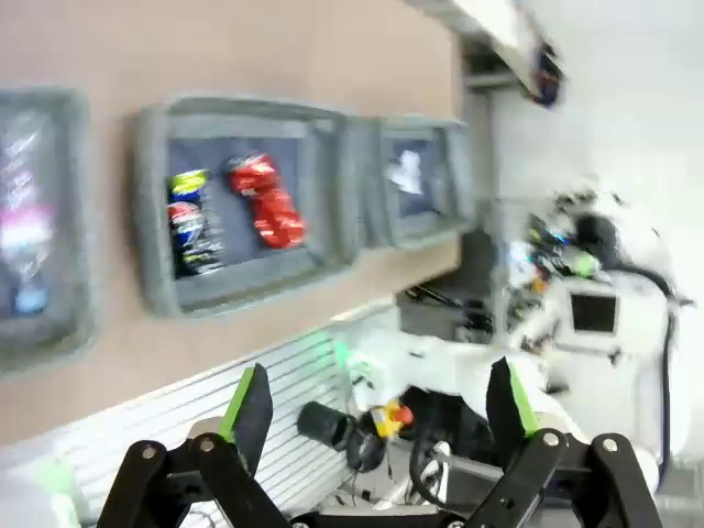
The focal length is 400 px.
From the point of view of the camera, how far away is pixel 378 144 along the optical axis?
58.8cm

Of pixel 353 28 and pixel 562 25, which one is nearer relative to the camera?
pixel 353 28

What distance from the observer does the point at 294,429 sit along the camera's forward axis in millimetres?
789

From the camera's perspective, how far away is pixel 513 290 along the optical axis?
1.849 metres

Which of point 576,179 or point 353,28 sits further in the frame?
point 576,179

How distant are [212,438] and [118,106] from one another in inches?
15.25

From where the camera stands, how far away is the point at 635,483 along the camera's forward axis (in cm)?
6.9

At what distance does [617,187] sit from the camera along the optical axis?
2.683 meters

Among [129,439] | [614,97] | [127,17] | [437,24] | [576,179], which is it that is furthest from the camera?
[576,179]

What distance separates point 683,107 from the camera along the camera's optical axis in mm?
2113

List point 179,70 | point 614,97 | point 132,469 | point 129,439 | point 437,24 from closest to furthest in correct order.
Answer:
point 132,469 < point 179,70 < point 129,439 < point 437,24 < point 614,97

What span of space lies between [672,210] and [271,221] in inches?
127.90

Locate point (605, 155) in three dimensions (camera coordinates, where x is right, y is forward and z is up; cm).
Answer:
(200.0, 268.4, 92.3)

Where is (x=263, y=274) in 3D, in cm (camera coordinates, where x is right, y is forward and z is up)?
(-12.2, 51.5, -0.5)

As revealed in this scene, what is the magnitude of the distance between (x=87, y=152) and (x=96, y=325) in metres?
0.142

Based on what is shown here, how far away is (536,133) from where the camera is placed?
118.91 inches

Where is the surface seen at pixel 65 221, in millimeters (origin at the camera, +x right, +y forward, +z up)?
(-277, 307, 46)

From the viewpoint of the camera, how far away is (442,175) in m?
0.806

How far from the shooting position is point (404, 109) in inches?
28.76

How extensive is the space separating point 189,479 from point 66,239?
1.090 ft

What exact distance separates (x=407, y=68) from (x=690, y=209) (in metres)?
2.944

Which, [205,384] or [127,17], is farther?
[205,384]

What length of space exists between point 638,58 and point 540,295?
2.130 meters
